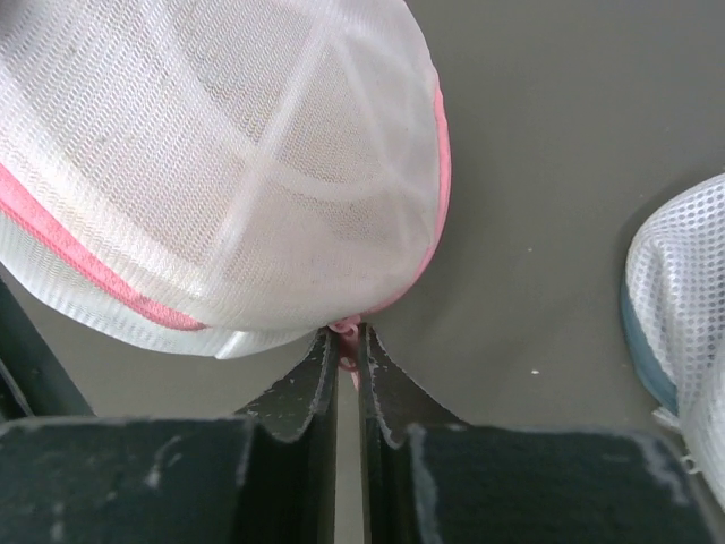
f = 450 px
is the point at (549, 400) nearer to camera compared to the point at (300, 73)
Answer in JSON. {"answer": false}
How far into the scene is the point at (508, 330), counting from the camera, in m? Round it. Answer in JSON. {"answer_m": 0.24}
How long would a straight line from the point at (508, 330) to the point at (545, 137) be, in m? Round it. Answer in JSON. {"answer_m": 0.12}
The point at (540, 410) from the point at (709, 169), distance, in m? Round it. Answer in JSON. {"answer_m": 0.17}
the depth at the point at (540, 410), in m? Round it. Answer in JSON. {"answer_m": 0.22}
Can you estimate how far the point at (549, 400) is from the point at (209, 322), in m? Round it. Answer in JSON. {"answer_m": 0.19}
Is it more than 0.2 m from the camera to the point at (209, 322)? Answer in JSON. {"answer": false}
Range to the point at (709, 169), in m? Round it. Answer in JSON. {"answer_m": 0.24}
